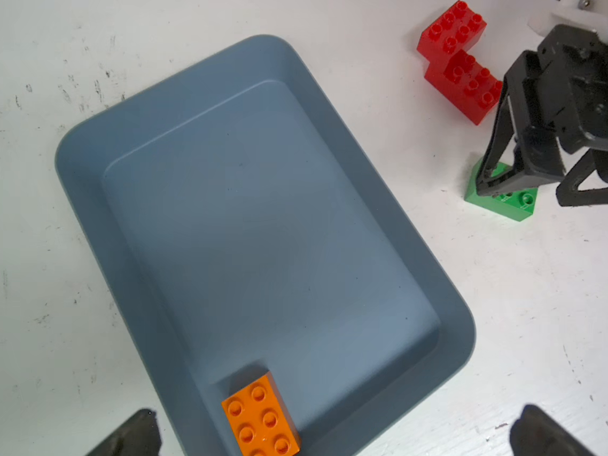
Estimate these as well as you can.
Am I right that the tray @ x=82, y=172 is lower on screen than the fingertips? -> no
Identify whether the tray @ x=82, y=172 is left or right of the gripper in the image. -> left
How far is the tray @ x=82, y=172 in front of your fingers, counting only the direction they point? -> 7.4 inches
